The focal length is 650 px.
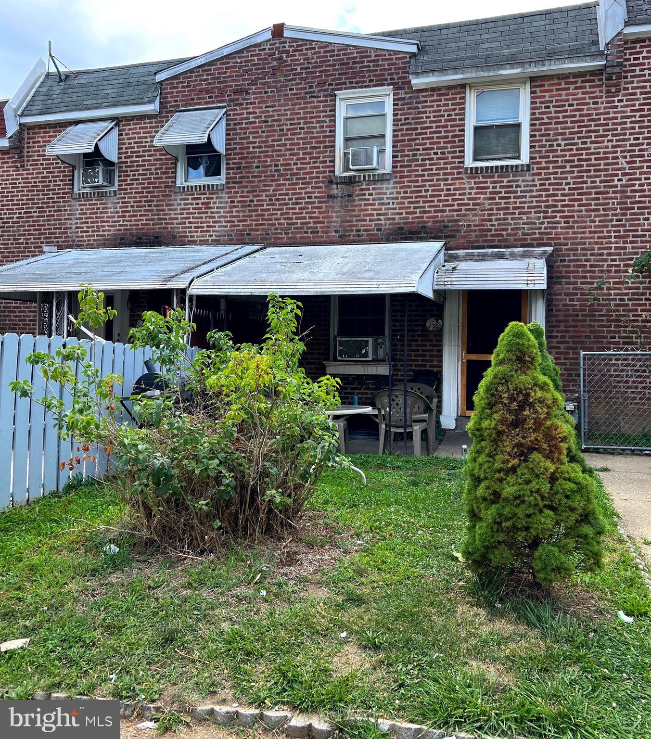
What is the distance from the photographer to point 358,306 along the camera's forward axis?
38.5 feet

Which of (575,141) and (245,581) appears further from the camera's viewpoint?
(575,141)

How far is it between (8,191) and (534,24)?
1065cm

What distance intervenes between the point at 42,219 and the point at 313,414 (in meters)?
10.7

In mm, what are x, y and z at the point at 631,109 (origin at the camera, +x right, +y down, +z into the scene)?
(4728, -4017, 10062)

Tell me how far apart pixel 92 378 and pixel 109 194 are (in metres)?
8.67

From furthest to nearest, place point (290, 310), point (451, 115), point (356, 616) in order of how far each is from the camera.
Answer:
point (451, 115) → point (290, 310) → point (356, 616)

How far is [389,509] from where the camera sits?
19.2 ft

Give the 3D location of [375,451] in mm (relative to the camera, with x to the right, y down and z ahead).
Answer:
(727, 1196, 9539)

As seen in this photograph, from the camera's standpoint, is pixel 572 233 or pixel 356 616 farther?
pixel 572 233

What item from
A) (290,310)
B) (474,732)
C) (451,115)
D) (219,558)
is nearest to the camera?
(474,732)

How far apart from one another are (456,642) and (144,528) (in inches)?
94.6

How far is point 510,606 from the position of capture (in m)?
3.71

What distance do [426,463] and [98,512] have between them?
417 cm

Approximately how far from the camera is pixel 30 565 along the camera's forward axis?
4422 mm

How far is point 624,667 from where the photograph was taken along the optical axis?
3.12m

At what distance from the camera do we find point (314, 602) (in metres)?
3.84

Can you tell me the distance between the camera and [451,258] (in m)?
10.6

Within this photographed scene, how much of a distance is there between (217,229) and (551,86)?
620 cm

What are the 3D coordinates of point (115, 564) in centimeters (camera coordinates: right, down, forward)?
(-142, 132, 441)

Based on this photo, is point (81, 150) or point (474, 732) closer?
point (474, 732)

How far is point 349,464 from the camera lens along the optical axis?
5078 millimetres

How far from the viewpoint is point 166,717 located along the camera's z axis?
112 inches
